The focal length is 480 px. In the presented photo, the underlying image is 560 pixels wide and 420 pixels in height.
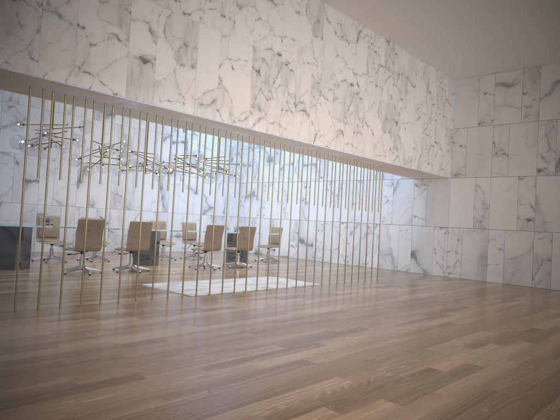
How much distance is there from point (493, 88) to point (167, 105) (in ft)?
28.6

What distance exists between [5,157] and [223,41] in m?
8.10

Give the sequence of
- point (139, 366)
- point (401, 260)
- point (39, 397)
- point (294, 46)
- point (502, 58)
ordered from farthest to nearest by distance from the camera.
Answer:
point (401, 260), point (502, 58), point (294, 46), point (139, 366), point (39, 397)

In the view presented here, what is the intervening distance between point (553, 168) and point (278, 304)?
299 inches

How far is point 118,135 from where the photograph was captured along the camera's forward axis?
1430 centimetres

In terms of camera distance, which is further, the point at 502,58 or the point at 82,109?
the point at 82,109

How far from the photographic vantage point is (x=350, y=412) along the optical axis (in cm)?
292

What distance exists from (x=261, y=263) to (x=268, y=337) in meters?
8.46

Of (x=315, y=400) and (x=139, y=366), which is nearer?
(x=315, y=400)

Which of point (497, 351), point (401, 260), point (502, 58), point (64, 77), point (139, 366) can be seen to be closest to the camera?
point (139, 366)

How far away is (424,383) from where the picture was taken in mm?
3572

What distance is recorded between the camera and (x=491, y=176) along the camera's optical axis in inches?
457

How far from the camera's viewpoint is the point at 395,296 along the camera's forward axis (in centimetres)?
809

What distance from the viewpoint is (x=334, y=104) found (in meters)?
8.74

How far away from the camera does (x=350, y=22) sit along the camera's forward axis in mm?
9031

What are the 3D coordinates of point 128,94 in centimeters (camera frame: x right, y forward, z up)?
(-182, 580, 138)

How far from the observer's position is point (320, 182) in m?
15.2

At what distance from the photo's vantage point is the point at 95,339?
426 cm

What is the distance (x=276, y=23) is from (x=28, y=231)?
592 centimetres

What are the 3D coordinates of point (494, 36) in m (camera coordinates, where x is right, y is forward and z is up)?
(4.20, 9.52, 3.40)

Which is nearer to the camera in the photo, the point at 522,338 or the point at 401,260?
the point at 522,338

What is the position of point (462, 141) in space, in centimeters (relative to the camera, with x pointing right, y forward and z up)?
(457, 1216, 172)

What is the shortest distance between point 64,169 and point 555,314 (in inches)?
469
